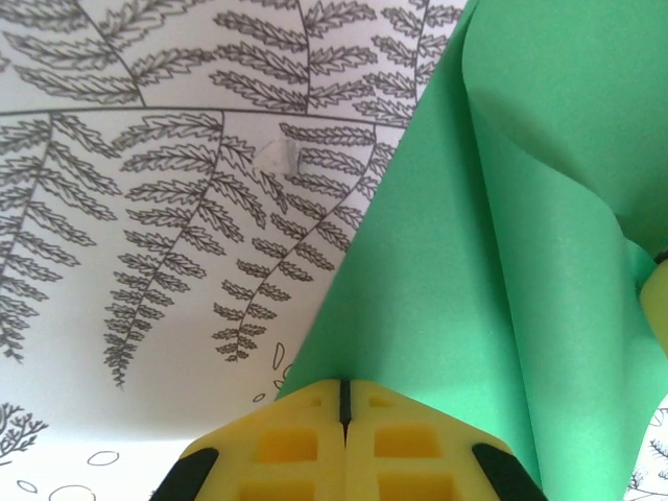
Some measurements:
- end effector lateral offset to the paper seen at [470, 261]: 2.5cm to the right
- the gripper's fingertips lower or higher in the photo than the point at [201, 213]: lower
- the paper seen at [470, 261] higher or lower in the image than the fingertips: higher
